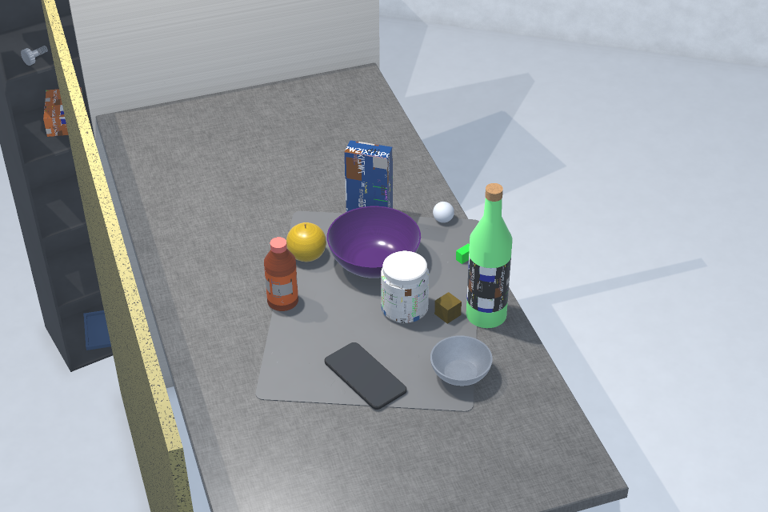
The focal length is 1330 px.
The real width of the box at (368, 175) is roughly 0.1 m.
